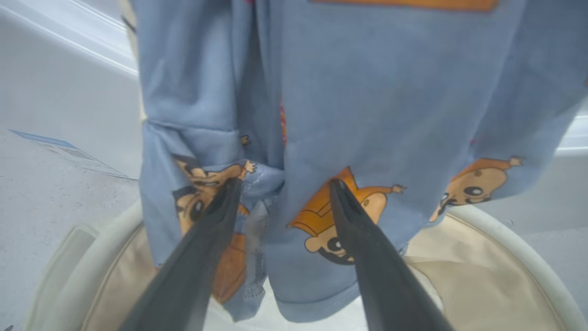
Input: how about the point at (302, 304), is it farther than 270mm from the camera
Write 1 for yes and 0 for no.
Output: 0
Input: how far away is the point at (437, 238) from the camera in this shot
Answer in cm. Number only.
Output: 15.6
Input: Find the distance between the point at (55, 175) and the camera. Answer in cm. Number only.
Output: 30.5
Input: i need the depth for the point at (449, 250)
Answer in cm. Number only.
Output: 15.4
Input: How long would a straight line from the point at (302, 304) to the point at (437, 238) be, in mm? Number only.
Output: 103
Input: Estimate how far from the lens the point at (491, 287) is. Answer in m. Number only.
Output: 0.144
